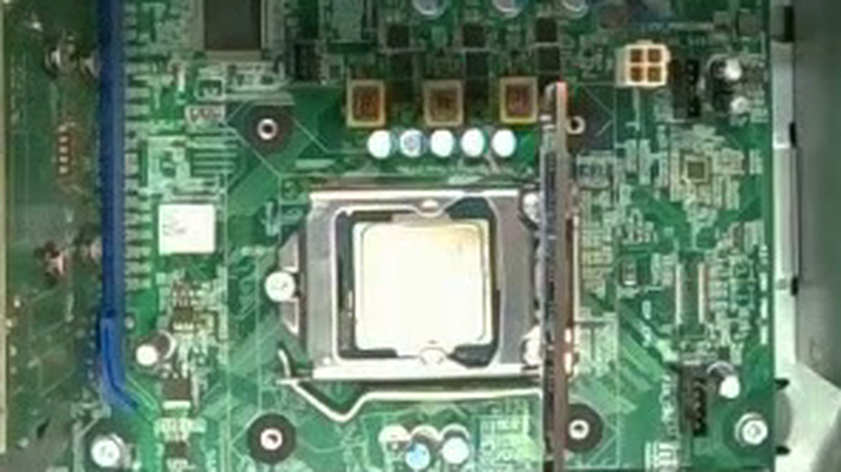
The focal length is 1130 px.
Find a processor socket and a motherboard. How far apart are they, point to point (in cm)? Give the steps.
Processor socket: pixel (416, 277), depth ≈ 27.0 cm
Motherboard: pixel (163, 120), depth ≈ 27.2 cm
Offset across the image ≈ 7.2 cm
Depth offset = 27.2 − 27.0 = 0.2 cm
Total distance = √(offset across the image² + depth offset²) = √(7.2² + 0.2²) = 7.2 cm
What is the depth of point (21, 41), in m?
0.210
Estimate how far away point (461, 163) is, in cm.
27.3
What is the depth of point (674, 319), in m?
0.280
